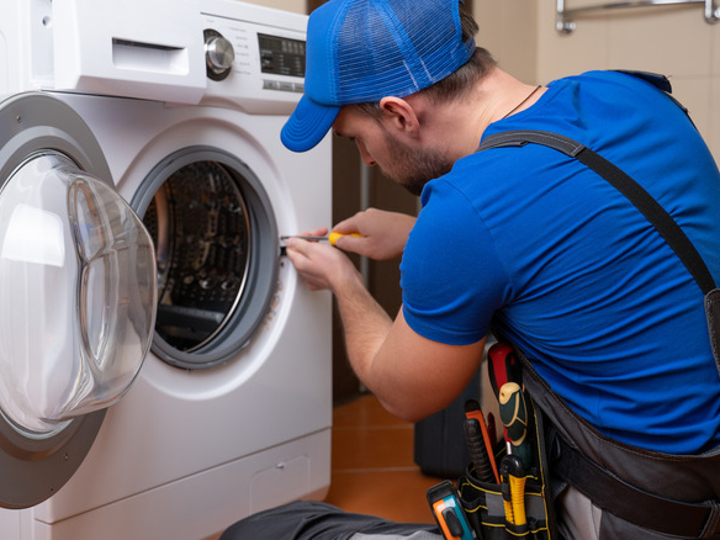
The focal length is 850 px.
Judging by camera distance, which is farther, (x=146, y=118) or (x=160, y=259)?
(x=160, y=259)

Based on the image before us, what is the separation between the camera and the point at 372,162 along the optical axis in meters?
1.25

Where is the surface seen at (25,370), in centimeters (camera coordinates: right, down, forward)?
(-39, 12, 99)

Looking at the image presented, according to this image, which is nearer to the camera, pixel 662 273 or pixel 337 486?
pixel 662 273

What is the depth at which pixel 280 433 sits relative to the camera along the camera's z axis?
1620 millimetres

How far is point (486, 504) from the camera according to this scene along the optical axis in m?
1.06

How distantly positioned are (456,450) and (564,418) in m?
0.99

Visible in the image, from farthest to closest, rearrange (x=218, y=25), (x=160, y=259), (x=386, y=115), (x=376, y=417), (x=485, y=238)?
1. (x=376, y=417)
2. (x=160, y=259)
3. (x=218, y=25)
4. (x=386, y=115)
5. (x=485, y=238)

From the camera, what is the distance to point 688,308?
0.93 meters

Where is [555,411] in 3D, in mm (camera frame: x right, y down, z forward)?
(233, 168, 1016)

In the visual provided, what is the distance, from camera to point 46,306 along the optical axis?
39.8 inches

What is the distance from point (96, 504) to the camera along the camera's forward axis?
4.19ft

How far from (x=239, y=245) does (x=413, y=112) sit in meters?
0.60

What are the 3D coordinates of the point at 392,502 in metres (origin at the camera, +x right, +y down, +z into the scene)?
(0.07, 0.51, 1.85)

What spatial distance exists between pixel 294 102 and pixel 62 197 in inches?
24.3

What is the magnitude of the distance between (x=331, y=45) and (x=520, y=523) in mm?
642

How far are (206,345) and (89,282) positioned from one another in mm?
462

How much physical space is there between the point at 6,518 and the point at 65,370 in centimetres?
35

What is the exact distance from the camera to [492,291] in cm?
94

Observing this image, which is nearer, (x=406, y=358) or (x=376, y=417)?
(x=406, y=358)

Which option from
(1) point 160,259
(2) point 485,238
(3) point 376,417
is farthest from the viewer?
(3) point 376,417

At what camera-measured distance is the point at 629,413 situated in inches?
38.0

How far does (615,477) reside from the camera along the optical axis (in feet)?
3.22
